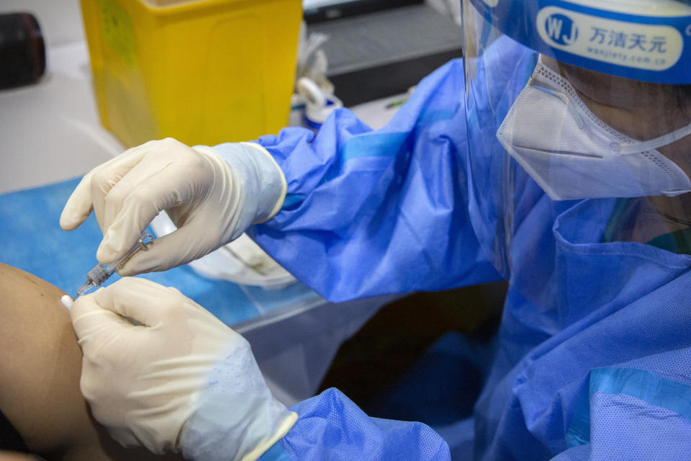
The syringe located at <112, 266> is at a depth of thirty-two inches.
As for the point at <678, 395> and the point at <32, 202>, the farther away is the point at <32, 202>.
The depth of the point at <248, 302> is thirty-nine inches.
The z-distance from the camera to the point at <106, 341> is thirty inches.
